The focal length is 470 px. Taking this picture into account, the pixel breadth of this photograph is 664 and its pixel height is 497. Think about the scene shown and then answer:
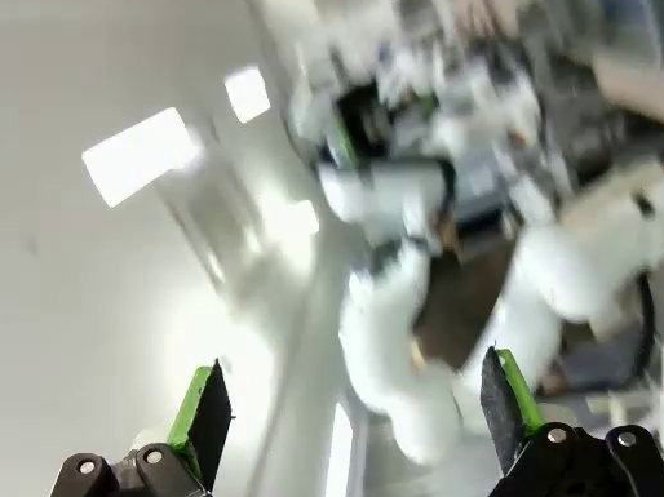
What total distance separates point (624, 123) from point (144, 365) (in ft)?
7.618

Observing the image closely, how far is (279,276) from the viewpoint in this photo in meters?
3.422

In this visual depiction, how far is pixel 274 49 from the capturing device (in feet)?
18.562

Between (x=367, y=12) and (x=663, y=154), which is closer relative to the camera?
(x=663, y=154)

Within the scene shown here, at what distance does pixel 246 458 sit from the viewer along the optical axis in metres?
2.253

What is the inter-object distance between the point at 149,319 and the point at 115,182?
68.8 centimetres

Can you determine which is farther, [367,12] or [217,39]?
[367,12]

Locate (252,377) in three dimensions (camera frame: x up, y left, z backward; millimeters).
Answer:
(-738, 452, -2616)

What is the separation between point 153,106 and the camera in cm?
265.7

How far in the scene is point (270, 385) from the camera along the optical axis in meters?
2.760

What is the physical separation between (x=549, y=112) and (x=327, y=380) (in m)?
2.651

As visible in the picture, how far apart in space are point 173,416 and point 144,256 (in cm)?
76.7

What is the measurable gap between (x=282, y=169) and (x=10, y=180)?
2.888 metres

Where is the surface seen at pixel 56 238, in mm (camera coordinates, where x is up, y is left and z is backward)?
(39, 1092, -1661)

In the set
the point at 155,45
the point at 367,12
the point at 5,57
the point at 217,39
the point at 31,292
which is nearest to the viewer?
the point at 31,292

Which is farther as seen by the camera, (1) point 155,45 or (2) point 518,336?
(1) point 155,45

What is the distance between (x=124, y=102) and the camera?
2396 millimetres

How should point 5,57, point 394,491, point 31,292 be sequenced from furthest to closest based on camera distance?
point 394,491, point 5,57, point 31,292

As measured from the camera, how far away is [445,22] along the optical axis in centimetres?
532.5

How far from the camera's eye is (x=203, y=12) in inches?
155.57

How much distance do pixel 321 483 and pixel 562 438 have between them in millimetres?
3196

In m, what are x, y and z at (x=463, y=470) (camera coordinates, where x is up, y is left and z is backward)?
(-1.611, -0.952, -3.094)

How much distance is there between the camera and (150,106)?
262.0cm
